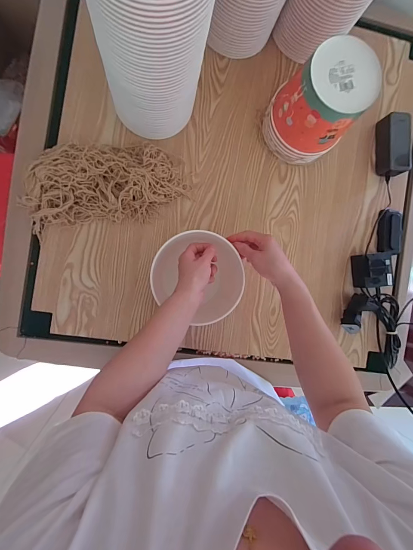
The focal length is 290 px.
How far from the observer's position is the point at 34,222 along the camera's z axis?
583mm

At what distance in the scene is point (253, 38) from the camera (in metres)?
0.610

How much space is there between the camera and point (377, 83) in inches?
19.81

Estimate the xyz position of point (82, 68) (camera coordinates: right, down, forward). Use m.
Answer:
(-0.254, -0.423, 0.603)

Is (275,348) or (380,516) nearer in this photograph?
(380,516)

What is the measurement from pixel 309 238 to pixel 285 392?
1.206 ft

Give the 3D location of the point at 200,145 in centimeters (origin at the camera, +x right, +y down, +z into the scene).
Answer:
(-1.4, -28.2, 64.4)

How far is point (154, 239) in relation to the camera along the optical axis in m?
0.631

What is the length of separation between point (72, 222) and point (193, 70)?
0.359 meters

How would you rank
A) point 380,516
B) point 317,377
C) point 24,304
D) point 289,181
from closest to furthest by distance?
point 380,516, point 317,377, point 24,304, point 289,181

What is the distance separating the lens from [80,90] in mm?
605

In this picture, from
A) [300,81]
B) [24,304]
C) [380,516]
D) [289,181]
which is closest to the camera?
[380,516]

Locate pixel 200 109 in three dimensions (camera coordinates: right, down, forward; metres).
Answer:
(-0.014, -0.360, 0.642)

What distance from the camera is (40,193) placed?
54.9cm

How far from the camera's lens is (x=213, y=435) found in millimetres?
314

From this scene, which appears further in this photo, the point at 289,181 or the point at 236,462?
the point at 289,181

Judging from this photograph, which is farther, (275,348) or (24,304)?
(275,348)

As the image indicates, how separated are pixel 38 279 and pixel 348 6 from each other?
80.0 cm

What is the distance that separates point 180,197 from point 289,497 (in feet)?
1.758

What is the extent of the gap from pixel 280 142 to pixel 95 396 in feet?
1.940

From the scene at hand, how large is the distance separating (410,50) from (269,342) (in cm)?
78.3

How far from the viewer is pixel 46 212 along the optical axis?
1.838ft

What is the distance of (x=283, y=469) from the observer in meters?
0.277
